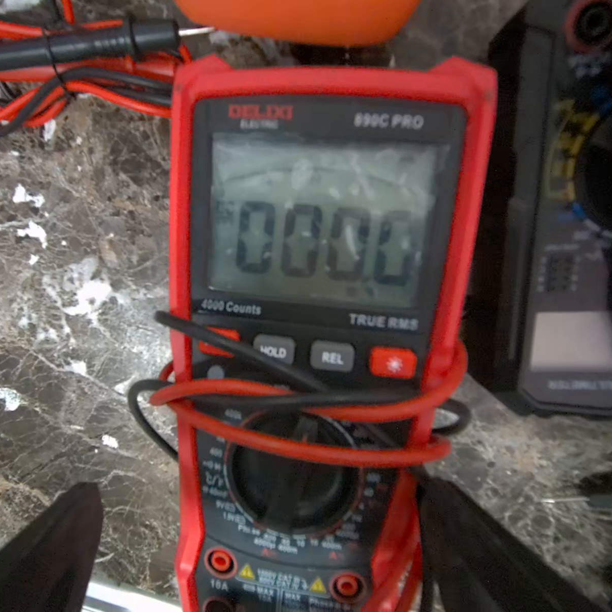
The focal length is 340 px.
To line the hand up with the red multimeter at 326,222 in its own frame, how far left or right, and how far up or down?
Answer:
right: 0.6 in, up: 2.7 in
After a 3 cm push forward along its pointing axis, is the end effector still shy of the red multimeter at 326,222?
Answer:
no
